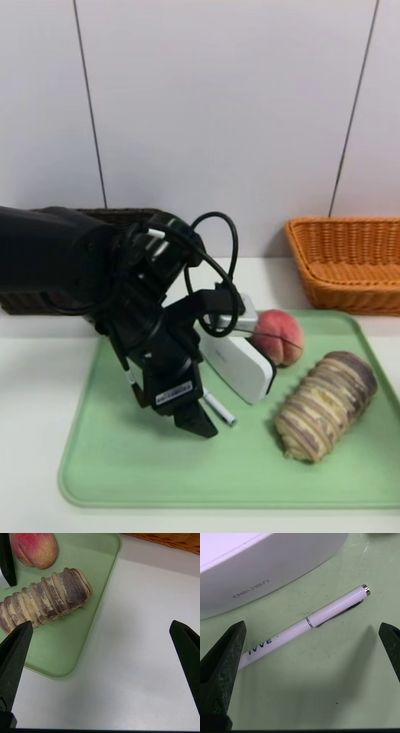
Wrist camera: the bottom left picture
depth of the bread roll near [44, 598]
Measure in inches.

10.1 in

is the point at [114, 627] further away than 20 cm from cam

yes

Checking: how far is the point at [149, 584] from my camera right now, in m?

0.299 m

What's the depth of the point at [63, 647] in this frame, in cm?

28.4 cm

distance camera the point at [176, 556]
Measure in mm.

306 mm

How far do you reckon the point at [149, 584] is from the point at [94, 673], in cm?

16.6 cm

